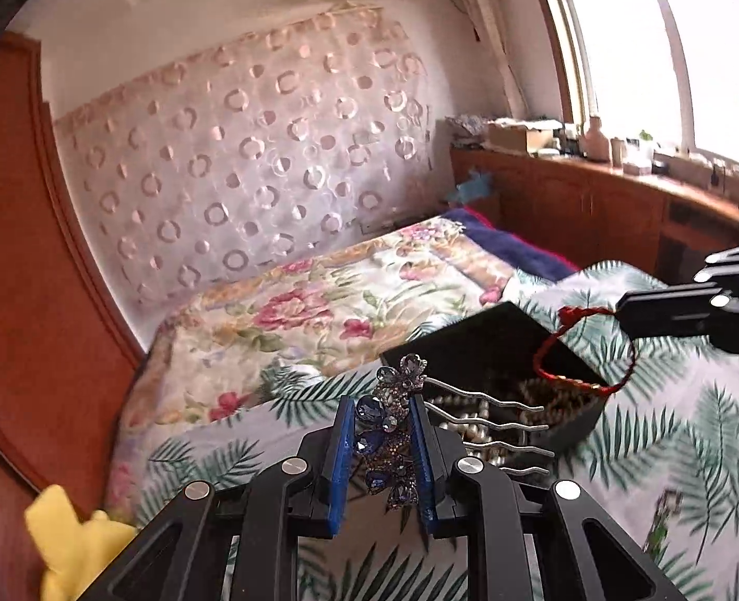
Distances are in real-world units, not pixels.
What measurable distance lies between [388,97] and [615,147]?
1341 mm

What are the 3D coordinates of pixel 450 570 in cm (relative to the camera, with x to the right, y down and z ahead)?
(4.8, 16.4, 14.0)

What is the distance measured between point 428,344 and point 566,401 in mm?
119

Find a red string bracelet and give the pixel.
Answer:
(585, 350)

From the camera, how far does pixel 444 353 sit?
0.257 metres

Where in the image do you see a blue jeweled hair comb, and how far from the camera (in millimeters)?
[391, 439], 113 millimeters

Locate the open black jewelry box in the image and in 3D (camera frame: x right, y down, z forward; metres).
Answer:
(492, 334), at (0.107, 0.029, 0.264)

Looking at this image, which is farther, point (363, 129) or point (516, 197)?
point (363, 129)

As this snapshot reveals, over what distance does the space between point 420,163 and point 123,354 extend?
1962 mm

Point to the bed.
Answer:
(696, 439)

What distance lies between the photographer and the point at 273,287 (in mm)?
1214

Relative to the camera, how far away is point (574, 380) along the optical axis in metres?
0.182

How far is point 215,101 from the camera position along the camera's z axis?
4.699 ft

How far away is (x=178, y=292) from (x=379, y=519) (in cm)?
205.9

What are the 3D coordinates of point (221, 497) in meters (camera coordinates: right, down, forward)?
(-0.038, 0.049, 0.064)

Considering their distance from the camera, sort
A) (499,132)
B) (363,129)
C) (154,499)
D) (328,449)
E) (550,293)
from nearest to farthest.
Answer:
(328,449)
(154,499)
(550,293)
(499,132)
(363,129)

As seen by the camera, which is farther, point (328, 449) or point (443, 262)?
point (443, 262)

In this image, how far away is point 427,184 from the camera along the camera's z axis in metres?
2.053

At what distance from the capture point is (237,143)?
5.226 ft

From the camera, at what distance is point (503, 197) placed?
1719 millimetres

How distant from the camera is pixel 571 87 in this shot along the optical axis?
1283 mm
